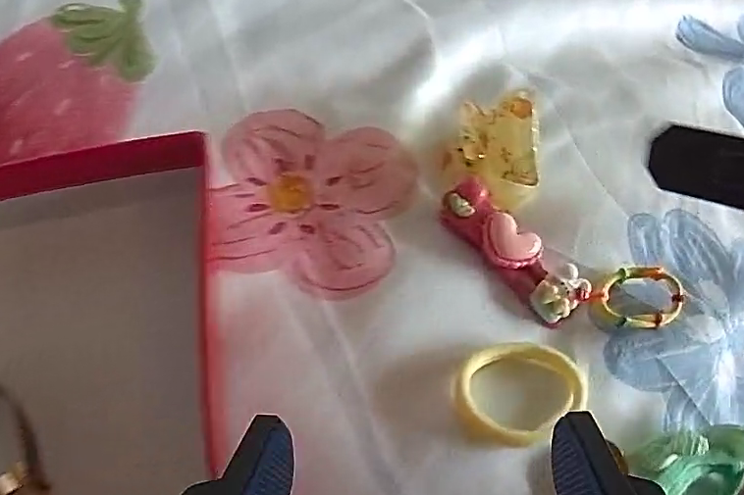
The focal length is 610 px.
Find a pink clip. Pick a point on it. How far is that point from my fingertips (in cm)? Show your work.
Where the fingertips would meet: at (423, 431), depth ≈ 13.1 cm
Pink clip: at (488, 227), depth ≈ 20.3 cm
Ahead = object depth - fingertip depth = 20.3 - 13.1 = 7.2 cm
Right of the fingertips ≈ 2.2 cm
Down from the fingertips ≈ -5.0 cm
Straight-line distance = √(ahead² + right² + down²) = √(7.2² + 2.2² + (-5.0)²) = 9.0 cm
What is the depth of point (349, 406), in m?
0.171
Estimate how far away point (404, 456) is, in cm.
16.5
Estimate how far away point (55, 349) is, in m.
0.161
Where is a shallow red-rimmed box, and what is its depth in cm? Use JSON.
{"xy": [57, 276], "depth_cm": 17.2}
